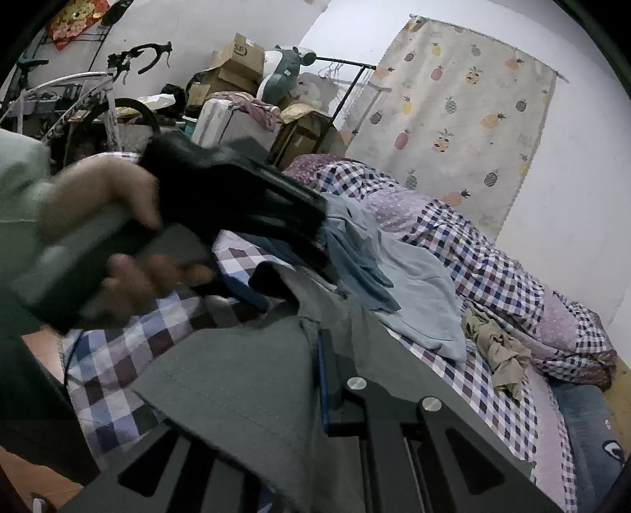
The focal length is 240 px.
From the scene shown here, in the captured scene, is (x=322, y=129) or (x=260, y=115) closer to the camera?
(x=260, y=115)

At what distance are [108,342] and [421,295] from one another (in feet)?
1.892

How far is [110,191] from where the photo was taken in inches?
3.43

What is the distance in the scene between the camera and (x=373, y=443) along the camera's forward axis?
0.051m

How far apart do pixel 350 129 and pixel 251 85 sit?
29.66 inches

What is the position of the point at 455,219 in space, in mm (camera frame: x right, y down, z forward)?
(610, -233, 875)

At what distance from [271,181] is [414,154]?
1425mm

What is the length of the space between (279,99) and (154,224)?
5.154 feet

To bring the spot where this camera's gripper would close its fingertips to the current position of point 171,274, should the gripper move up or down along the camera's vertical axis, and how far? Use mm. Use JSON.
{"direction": "up", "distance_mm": 36}

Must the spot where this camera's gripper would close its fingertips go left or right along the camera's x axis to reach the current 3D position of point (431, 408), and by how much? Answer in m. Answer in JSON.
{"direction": "right", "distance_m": 0.038}

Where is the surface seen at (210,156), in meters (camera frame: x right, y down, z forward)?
(-0.059, -0.068, 0.119)

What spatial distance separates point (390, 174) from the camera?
4.383ft

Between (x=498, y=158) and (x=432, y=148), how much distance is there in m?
0.413

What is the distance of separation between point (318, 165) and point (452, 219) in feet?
2.029

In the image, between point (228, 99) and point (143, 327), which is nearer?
point (143, 327)

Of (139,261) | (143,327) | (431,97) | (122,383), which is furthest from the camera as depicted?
(431,97)

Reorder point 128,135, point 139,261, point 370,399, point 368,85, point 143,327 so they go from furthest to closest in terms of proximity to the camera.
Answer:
point 368,85 > point 128,135 > point 143,327 > point 139,261 > point 370,399

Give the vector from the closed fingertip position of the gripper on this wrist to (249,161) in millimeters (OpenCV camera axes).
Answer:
(-38, -105, 3)

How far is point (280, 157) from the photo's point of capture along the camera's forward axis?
1.400 meters

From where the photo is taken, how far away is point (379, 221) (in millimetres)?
875

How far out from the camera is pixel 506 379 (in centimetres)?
35.8

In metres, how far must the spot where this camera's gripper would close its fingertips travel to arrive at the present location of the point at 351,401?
0.058

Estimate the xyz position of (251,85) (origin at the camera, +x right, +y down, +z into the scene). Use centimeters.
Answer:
(-40.1, -126.8, 123.0)

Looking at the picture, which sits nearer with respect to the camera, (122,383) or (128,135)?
(122,383)

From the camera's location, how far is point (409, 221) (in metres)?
0.829

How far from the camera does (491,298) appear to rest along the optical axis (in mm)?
686

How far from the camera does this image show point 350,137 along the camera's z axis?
1442 millimetres
